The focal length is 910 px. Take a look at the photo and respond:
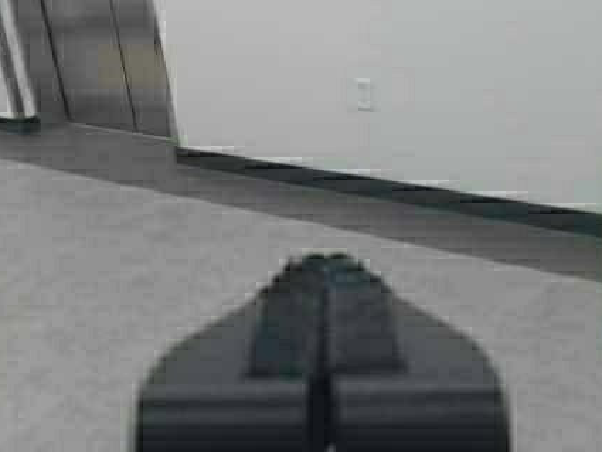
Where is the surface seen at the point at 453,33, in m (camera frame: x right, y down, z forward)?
(0.481, -0.610, 2.852)

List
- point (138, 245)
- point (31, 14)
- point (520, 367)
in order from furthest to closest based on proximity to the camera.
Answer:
point (31, 14), point (138, 245), point (520, 367)

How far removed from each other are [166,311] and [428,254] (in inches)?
31.88

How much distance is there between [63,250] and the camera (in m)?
3.14

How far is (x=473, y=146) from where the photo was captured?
295.7cm

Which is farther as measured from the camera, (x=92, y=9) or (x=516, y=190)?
(x=92, y=9)

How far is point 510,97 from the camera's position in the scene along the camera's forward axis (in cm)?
281.1

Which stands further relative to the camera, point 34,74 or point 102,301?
point 34,74

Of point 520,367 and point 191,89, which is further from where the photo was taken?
point 191,89

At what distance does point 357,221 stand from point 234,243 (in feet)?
1.38

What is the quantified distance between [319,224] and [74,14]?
6.154 feet

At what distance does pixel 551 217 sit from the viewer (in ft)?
9.42

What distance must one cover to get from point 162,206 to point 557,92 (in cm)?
151.3

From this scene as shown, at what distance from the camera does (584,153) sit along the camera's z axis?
2.73 m

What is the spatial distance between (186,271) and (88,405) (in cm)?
72.2

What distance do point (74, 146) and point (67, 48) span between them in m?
0.50

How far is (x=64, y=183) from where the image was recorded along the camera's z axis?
3785mm

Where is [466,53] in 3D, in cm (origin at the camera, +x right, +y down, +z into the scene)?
(52.1, -54.7, 285.0)

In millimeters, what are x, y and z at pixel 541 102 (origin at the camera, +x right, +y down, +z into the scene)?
(735, -379, 2751)

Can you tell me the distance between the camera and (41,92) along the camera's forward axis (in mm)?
4508

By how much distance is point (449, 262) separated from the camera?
2734 millimetres

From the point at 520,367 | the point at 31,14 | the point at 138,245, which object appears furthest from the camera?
the point at 31,14

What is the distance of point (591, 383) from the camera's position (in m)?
2.07
